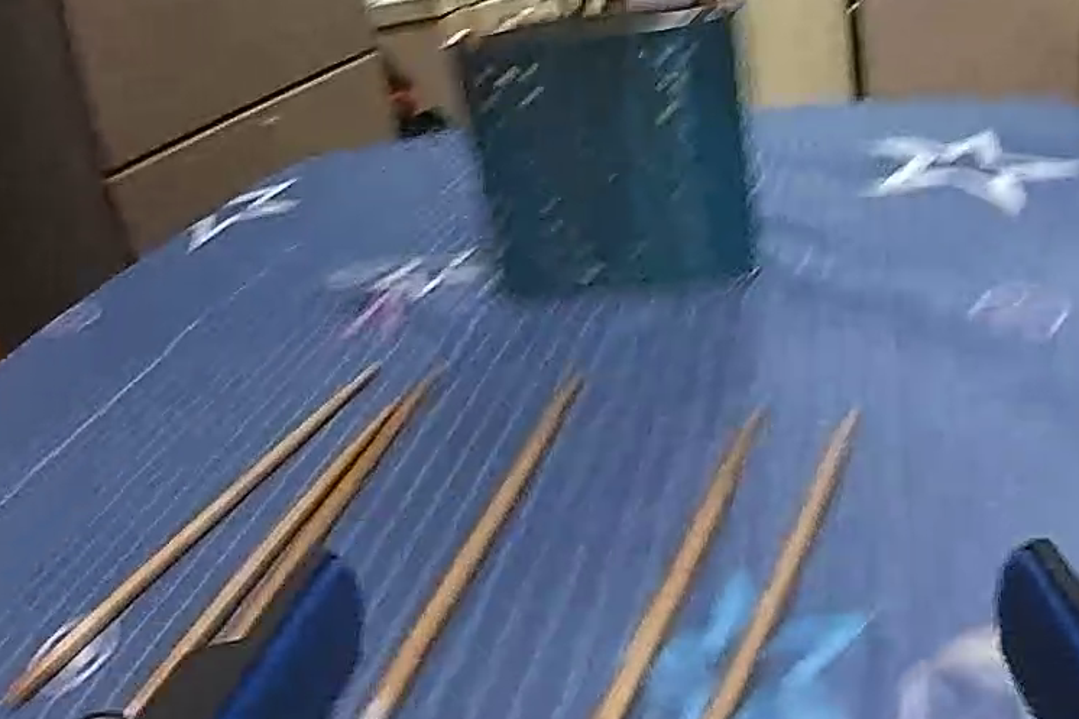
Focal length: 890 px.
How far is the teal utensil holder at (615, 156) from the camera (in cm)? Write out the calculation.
Actual size ~ 13.6 cm
Edges: (476, 165), (745, 139)
Apparent size = sqrt((745 - 476)**2 + (165 - 139)**2) = 270 px
Depth = focal length * actual size / apparent size = 890 * 13.6 / 270 = 44.8 cm
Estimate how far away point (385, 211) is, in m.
0.652
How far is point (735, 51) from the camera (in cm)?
41.8
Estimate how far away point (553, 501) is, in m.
0.313
